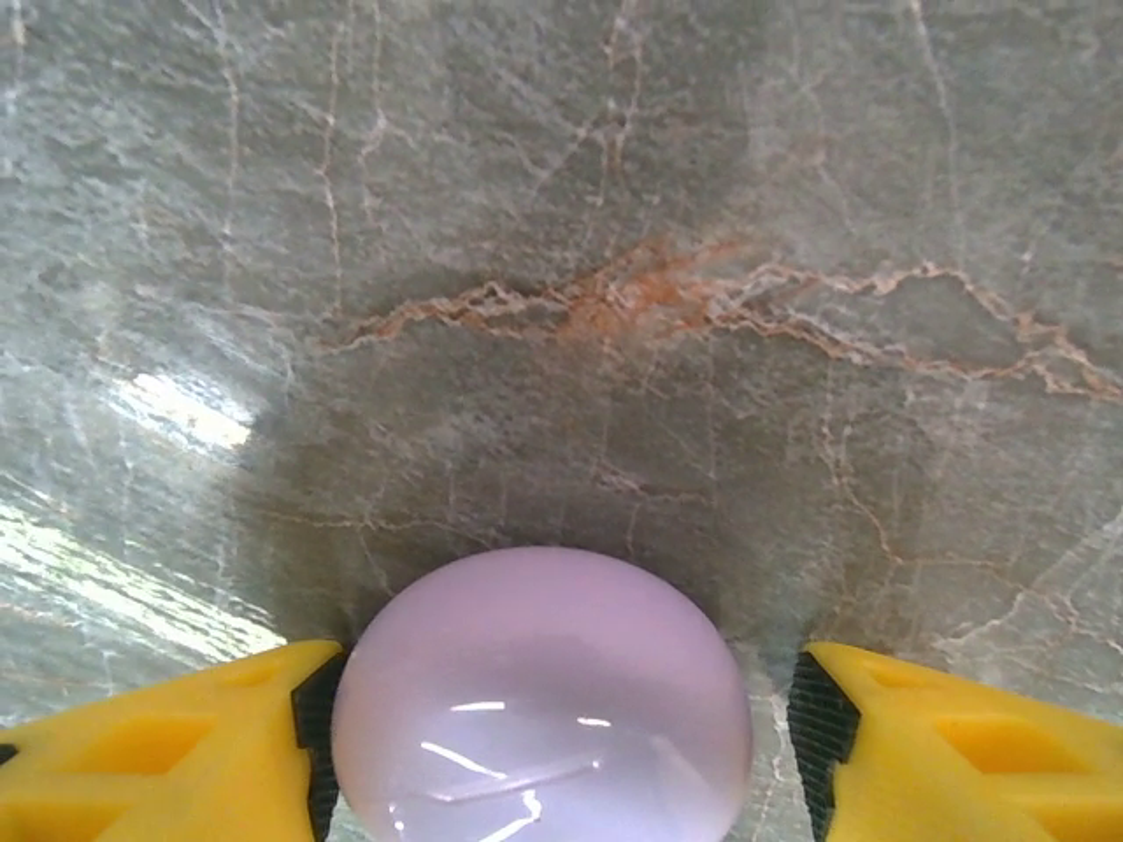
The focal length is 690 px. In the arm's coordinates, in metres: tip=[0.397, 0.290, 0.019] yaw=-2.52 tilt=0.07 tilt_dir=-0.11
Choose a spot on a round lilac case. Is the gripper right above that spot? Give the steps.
Round lilac case: at (541, 702)
Where the gripper would land: (571, 673)
Error right in the image ≈ -0.002 m
Error up in the image ≈ 0.014 m, after correcting for the viewing angle (in raw pixels, the point is below the landing spot)
Image right, in the arm's axes = (cos(yaw), sin(yaw)) = (cos(-2.52), sin(-2.52)) = (-0.813, -0.582)
Image up, in the arm's axes = (-sin(yaw), cos(yaw)) = (0.582, -0.813)
Move = error right × image right + error up × image up = -0.002 × (-0.813, -0.582) + 0.014 × (0.582, -0.813) = (0.010, -0.010) m
Goal = tip + move = (0.397, 0.290) + (0.010, -0.010) = (0.407, 0.280) m
Length of the move = √(0.010² + (-0.010)²) = 0.014 m
Lined up (within 0.02 m)? 0.014 < 0.02, so yes
